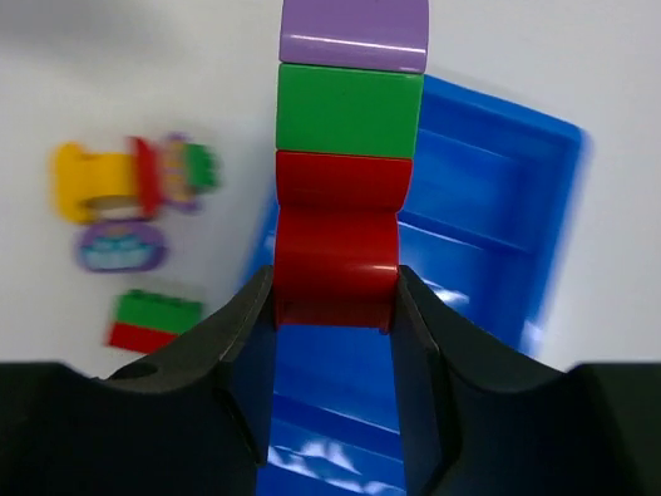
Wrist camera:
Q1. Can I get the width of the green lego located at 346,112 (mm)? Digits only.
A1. 19

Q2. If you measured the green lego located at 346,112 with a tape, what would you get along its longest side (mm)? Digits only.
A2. 32

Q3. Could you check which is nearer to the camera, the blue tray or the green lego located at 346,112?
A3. green lego

